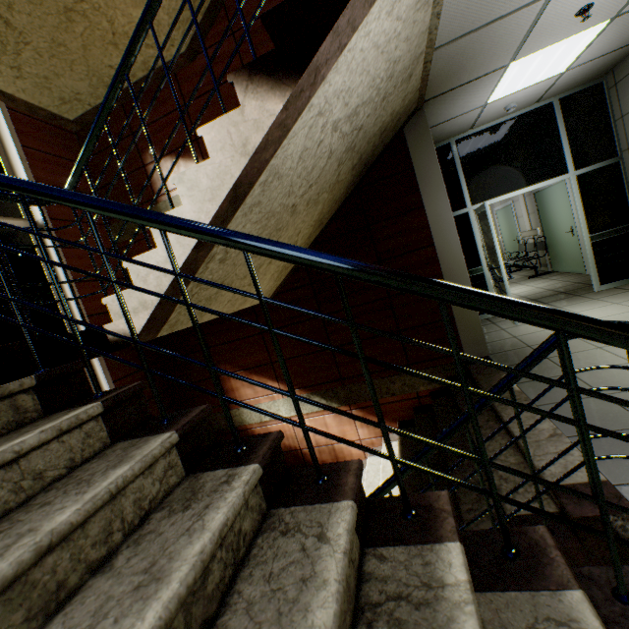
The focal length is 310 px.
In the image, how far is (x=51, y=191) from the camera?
123cm

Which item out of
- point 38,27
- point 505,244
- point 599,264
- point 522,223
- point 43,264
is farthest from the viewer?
point 505,244

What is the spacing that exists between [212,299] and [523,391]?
305 centimetres

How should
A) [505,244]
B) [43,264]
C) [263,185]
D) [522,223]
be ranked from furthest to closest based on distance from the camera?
[505,244], [522,223], [43,264], [263,185]

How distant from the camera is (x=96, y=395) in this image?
1363mm

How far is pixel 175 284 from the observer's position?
2080 mm

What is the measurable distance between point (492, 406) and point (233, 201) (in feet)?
10.1

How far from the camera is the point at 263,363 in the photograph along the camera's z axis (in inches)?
196

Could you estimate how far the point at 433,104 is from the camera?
13.1 feet

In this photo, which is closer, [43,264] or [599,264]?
[43,264]

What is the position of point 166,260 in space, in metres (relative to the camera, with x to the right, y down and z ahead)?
(-0.94, -0.34, 2.00)

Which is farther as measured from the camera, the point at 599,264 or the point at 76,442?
the point at 599,264

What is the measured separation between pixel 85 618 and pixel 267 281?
132 inches

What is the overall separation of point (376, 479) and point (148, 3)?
484 centimetres

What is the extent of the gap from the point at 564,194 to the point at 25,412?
9089 millimetres

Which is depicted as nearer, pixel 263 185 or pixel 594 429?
pixel 594 429

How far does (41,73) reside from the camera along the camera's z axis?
3883 mm

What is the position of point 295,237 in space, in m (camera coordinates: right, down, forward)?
(-0.21, -0.86, 3.49)

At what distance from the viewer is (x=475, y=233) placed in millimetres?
5699

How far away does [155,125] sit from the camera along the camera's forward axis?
15.5 ft

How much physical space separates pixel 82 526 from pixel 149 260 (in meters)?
1.57

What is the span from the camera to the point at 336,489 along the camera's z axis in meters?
1.11

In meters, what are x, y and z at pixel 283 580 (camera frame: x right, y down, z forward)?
(-0.08, 0.70, 0.82)
